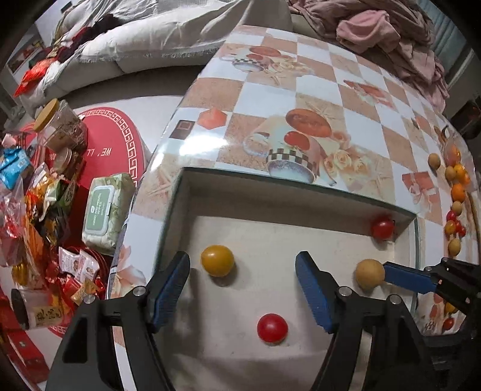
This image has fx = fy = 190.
<question>Depth estimate for the shallow box seen at <289, 186>, please.
A. 0.122 meters
B. 0.057 meters</question>
<answer>A</answer>
<question>Depth estimate for the yellow tomato seen at <217, 260>, please.
A. 0.218 meters
B. 0.118 meters
C. 0.403 meters
D. 0.746 meters</question>
<answer>B</answer>
<question>I need the width of the yellow tomato seen at <217, 260>.
A. 0.023 meters
B. 0.012 meters
C. 0.044 meters</question>
<answer>A</answer>
